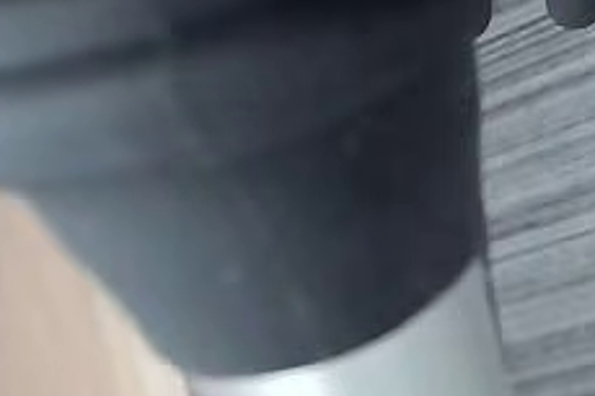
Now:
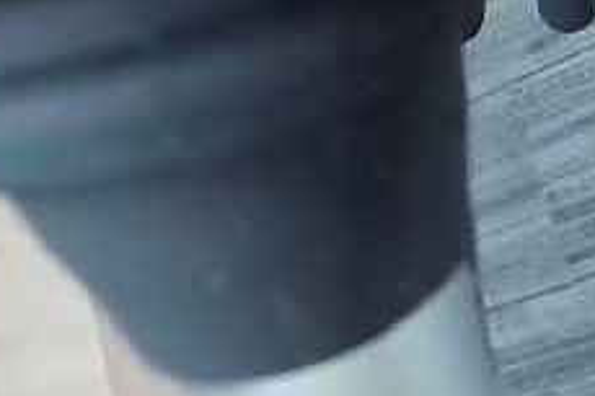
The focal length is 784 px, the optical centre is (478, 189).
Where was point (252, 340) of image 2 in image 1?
on the gripper
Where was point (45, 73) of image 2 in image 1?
on the gripper
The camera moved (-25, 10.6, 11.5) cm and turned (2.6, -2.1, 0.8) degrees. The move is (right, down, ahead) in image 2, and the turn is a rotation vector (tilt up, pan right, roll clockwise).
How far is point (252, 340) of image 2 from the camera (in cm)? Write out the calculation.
In image 1: it moves with the camera, so can't triangulate
Estimated depth ≈ 5.6 cm
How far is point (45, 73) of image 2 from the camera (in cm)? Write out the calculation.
In image 1: it moves with the camera, so can't triangulate
Estimated depth ≈ 4.9 cm
